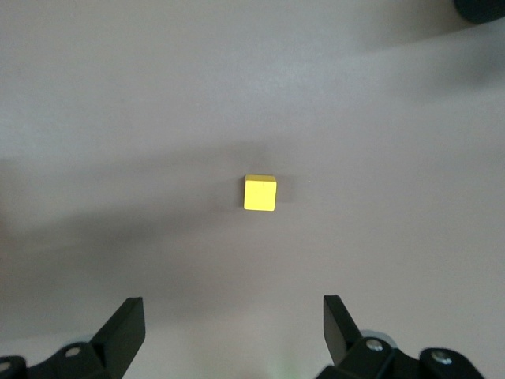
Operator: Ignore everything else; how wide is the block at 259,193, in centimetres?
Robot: Looks like 5.3 centimetres.
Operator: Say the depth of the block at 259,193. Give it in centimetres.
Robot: It's 49.7 centimetres away.
